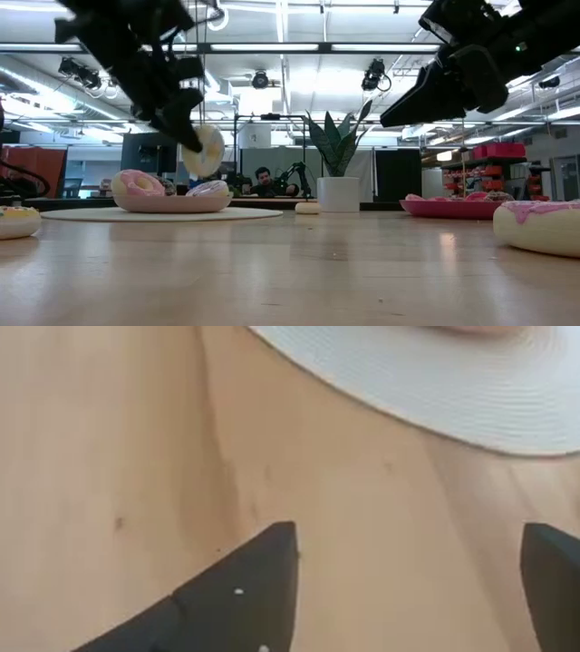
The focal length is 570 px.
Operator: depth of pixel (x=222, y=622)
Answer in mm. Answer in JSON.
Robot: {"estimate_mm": 69}
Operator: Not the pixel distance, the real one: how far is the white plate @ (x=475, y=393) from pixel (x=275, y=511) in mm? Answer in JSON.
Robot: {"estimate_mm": 165}
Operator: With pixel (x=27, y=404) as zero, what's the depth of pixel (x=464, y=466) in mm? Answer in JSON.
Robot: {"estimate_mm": 48}
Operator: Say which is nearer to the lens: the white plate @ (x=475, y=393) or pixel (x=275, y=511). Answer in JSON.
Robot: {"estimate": "pixel (x=275, y=511)"}
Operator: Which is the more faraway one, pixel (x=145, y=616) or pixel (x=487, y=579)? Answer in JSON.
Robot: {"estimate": "pixel (x=487, y=579)"}
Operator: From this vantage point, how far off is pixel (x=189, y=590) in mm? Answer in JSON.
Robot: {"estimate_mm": 78}
